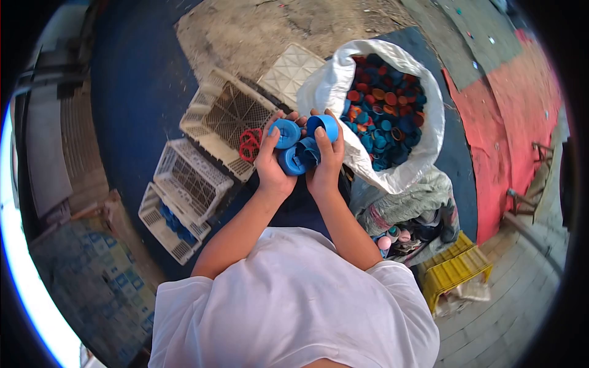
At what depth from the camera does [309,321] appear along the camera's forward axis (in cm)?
17.6

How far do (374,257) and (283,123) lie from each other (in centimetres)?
33.6

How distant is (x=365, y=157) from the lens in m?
0.406

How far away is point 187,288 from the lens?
0.269 meters

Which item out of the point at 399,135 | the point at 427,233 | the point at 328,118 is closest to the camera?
the point at 328,118

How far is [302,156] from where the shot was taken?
1.117 ft

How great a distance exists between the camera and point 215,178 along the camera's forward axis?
2.923ft

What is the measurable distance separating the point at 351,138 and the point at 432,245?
2.403ft

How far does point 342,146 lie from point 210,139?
0.755 m

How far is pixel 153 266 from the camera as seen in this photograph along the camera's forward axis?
207.9cm

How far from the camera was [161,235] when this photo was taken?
1.078m

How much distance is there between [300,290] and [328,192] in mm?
180

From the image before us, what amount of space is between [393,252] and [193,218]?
107.2 centimetres

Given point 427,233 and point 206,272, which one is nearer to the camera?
point 206,272

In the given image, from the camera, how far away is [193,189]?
1.029 metres

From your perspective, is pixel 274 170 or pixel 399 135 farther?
pixel 399 135

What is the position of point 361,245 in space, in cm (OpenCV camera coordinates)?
(15.6, 12.9, 36.7)

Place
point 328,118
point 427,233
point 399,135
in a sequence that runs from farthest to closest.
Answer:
point 427,233 > point 399,135 > point 328,118

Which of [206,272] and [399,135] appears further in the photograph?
[399,135]

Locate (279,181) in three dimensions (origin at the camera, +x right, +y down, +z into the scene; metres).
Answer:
(-0.016, -0.006, 0.332)

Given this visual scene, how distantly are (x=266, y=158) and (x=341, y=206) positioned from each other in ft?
0.551

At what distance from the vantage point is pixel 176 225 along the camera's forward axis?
1.125 m

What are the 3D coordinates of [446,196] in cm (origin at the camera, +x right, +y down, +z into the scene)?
(61.3, 4.3, 53.5)
